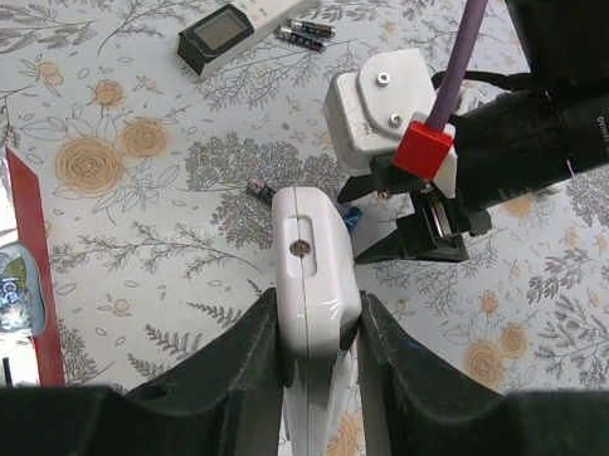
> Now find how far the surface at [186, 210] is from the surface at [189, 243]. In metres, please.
0.023m
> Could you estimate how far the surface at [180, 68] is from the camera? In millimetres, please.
369mm
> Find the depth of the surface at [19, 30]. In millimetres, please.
332mm
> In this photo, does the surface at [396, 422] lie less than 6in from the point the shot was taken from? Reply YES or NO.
YES
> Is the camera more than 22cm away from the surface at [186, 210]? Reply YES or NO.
YES
